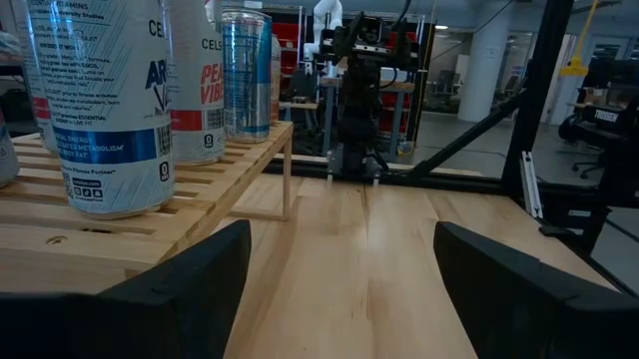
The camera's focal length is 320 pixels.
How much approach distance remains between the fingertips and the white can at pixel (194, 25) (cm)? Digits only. 17.2
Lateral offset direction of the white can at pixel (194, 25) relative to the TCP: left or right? left
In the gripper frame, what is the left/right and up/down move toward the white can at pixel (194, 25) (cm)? left 10.7, up 8.4
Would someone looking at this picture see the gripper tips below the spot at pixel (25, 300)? no
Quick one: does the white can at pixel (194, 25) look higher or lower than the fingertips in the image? higher
